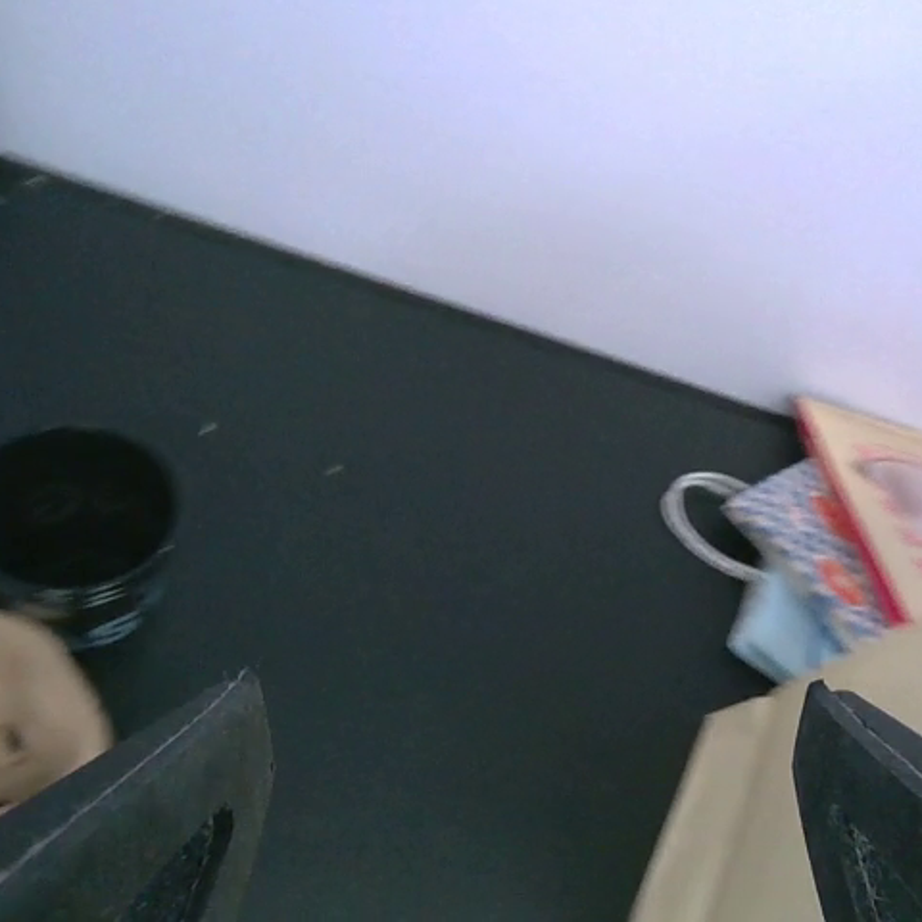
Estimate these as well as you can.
Is the black cup positioned to the right of the end effector? (yes/no)
Answer:
No
To get the brown cup carrier onto the black cup, is the required image direction down or up?
Answer:
Up
Which side should the gripper move toward to increase its distance from the brown cup carrier?
Answer:
Right
Will moving the gripper forward by 0.3m undershoot the brown cup carrier at the fingertips? (yes/no)
Answer:
No
